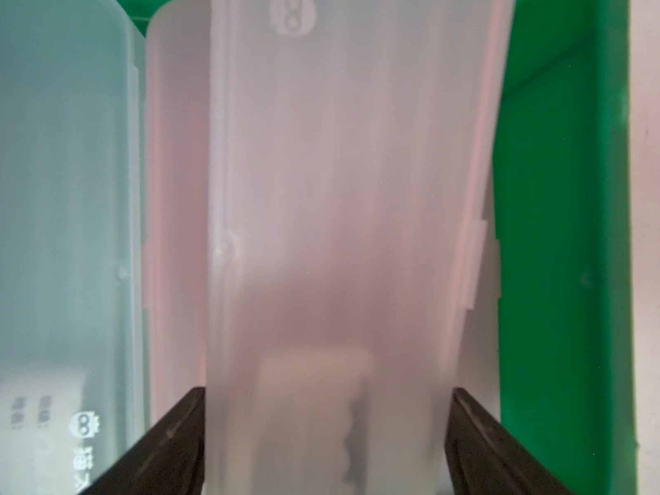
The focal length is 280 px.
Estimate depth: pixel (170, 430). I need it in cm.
7.5 centimeters.

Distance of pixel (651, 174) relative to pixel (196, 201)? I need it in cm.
25.6 centimeters.

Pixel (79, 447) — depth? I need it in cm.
10.9 centimeters.

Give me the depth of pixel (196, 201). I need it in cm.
11.5 centimeters.

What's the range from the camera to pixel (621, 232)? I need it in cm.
8.8 centimeters.

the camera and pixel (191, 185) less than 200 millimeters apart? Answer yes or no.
Yes.

